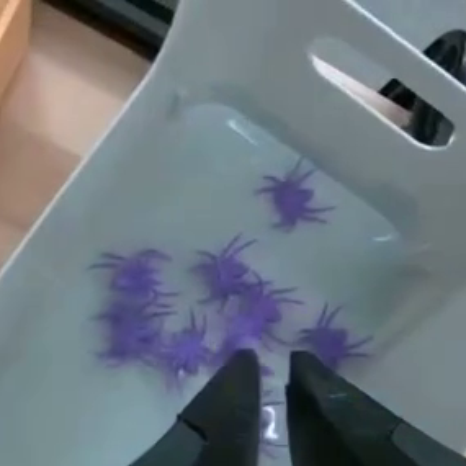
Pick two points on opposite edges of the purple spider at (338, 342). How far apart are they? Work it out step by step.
Physical size: about 2.3 cm
Edges: (315, 322), (356, 357)
Size in the image = sqrt((356 - 315)^2 + (357 - 322)^2) = 54 px
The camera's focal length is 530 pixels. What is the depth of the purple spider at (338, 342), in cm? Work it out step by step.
Depth = focal length * physical size / size in the image = 530 * 2.3 / 54 = 22.6 cm
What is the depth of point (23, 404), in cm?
19.5
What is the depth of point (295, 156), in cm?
23.1
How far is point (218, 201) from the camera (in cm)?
22.1
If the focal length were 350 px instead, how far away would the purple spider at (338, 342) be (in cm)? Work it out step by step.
Depth = focal length * physical size / size in the image = 350 * 2.3 / 54 = 14.9 cm
